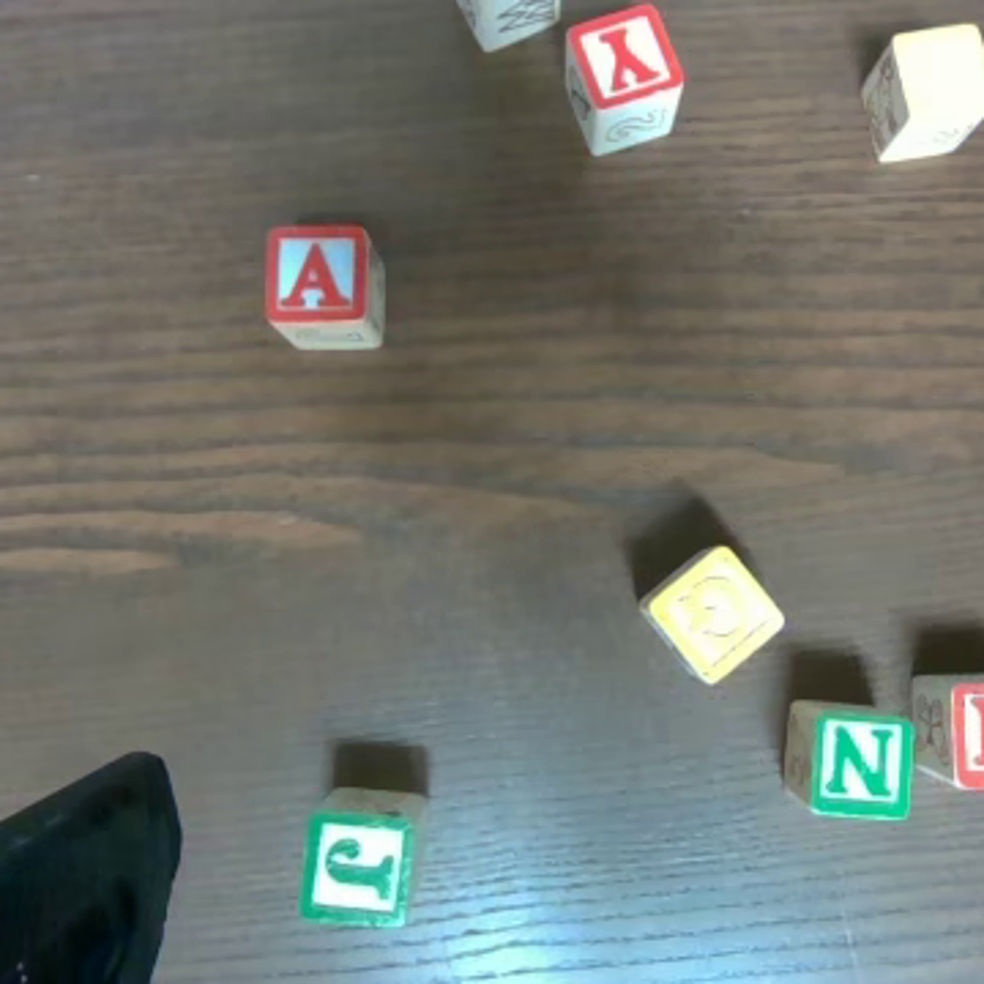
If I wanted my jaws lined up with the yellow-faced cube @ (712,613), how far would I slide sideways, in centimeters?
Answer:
Right by 3.6 cm
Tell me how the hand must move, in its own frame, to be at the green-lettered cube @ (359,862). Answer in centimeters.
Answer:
Left by 6.4 cm, down by 12.9 cm, forward by 10.6 cm
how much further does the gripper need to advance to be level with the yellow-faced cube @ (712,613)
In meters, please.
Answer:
0.148 m
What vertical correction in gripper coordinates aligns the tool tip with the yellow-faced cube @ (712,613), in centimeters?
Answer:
Down by 7.4 cm
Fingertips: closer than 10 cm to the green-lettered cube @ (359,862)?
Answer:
No
